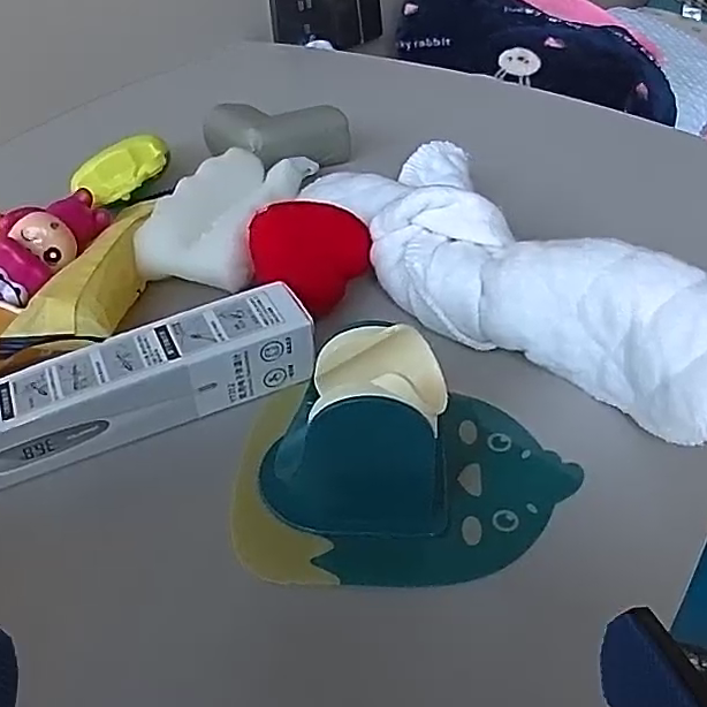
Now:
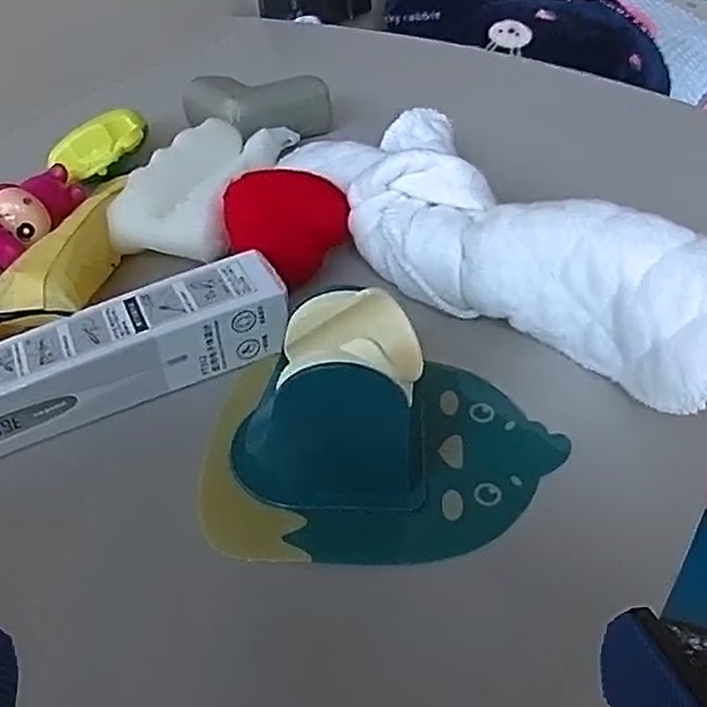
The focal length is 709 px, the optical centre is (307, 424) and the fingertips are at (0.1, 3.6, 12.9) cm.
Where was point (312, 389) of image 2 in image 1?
[343, 420]
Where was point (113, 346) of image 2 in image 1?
[145, 372]
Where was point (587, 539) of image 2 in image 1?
[597, 563]
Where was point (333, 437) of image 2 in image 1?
[361, 465]
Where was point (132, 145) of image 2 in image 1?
[155, 171]
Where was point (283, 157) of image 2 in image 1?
[305, 187]
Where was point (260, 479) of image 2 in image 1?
[290, 504]
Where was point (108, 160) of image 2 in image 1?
[132, 185]
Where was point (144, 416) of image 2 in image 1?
[174, 440]
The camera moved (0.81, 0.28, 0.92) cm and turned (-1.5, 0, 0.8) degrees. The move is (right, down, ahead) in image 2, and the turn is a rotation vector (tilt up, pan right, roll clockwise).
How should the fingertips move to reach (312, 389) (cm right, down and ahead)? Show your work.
Same point in image 1: (343, 420)
Lens distortion: small
Without the rotation = (343, 420) rotated by (1.5, 0, -0.8) degrees = (343, 401)
Parallax in x = 343 − 312 = 31 px
Pixels from centre = 343 − 307 = 36 px
Depth = (focal length × move right − pixels from centre × move ahead) / parallax = (709 × 0.81 − 36 × 0.92) / 31 = (574.29 − 33.12) / 31 = 541.17 / 31 = 17.5 cm
Right of the camera = (x − centre x) × depth / focal length = (312 − 307) × 17.5 / 709 = 0.1 cm
Down from the camera = (y − centre y) × depth / focal length = (389 − 424) × 17.5 / 709 = -0.9 cm
From the fingertips = (right, down, depth) − fingertips = (0.1, -0.9, 17.5) − (0.1, 3.6, 12.9) = (0.0, -4.5, 4.6) cm
Between the fingers? no
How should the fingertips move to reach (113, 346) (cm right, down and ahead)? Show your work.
Same point in image 1: (145, 372)
Lens distortion: too large to triangulate
Depth ≈ 20.8 cm
Right of the camera ≈ -5.9 cm
Down from the camera ≈ -2.4 cm
From the fingertips = (right, down, depth) − fingertips = (-5.9, -2.4, 20.8) − (0.1, 3.6, 12.9) = (-6.0, -6.0, 7.9) cm
Between the fingers? no
